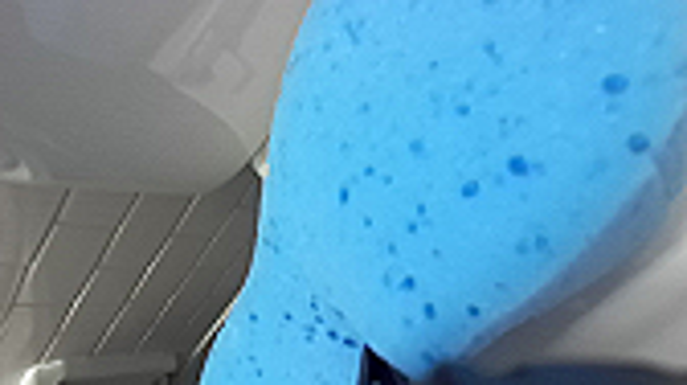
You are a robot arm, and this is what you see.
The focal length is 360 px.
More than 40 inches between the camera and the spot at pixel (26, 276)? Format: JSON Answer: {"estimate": false}
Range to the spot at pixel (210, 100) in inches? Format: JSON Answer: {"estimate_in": 10.5}
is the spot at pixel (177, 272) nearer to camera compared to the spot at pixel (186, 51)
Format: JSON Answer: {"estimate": false}
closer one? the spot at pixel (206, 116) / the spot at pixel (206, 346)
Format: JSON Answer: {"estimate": "spot at pixel (206, 116)"}
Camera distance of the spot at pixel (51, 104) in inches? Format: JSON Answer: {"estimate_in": 8.9}
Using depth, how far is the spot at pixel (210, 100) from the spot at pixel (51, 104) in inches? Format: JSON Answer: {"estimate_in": 3.9}
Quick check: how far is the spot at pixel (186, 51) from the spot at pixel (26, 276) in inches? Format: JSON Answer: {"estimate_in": 18.2}
